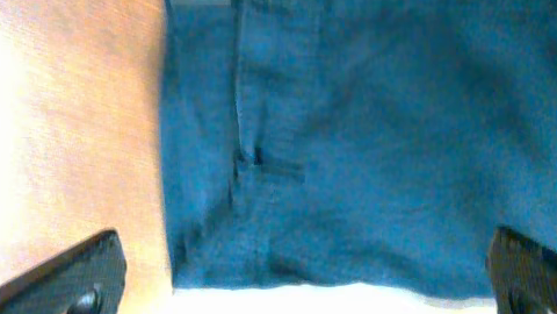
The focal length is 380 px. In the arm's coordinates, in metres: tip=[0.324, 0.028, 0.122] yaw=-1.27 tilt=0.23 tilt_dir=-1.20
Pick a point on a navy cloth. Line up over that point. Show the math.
Navy cloth: pixel (402, 115)
Where the gripper would land: (255, 76)
Gap right in the image ~ 0.093 m
Gap up in the image ~ -0.033 m
Image right, in the arm's axes = (cos(yaw), sin(yaw)) = (cos(-1.27), sin(-1.27)) = (0.296, -0.955)
Image up, in the arm's axes = (-sin(yaw), cos(yaw)) = (0.955, 0.296)
Move = gap right * image right + gap up * image up = 0.093 * (0.296, -0.955) + (-0.033) * (0.955, 0.296) = (-0.004, -0.099) m
Target = tip + move = (0.324, 0.028) + (-0.004, -0.099) = (0.320, -0.071) m
Length of the move = sqrt((-0.004)**2 + (-0.099)**2) = 0.099 m
Lined up before moving (within 0.02 m)? 0.099 >= 0.02, so no
